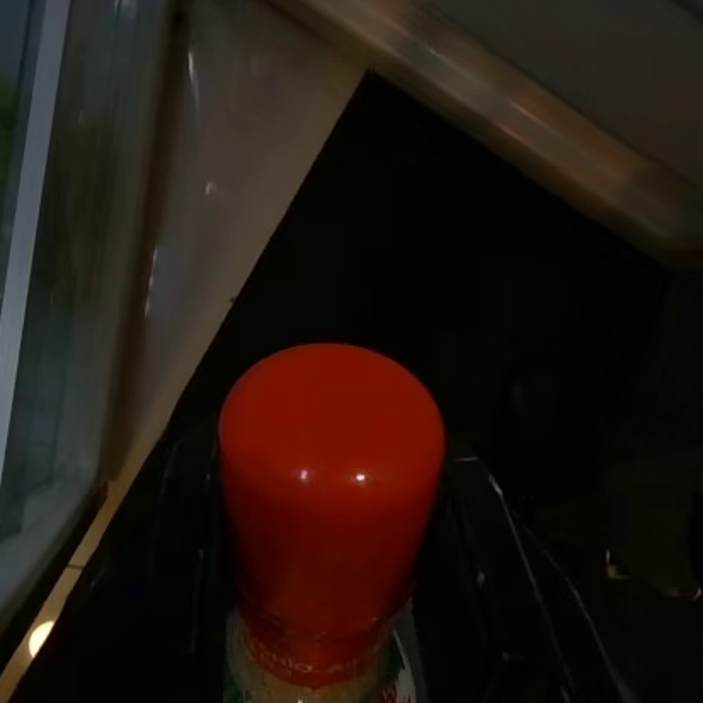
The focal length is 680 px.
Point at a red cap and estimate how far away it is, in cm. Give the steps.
Pixel: (329, 431)
Endpoints: (228, 508), (431, 508)
Span in the image = 431 - 228 = 203 px
Physical span ≈ 2.2 cm
Distance = focal length * physical span / span in the image = 680 * 2.2 / 203 = 7.4 cm
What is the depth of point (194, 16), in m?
0.60
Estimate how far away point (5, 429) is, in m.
0.31
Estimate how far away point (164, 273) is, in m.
0.62
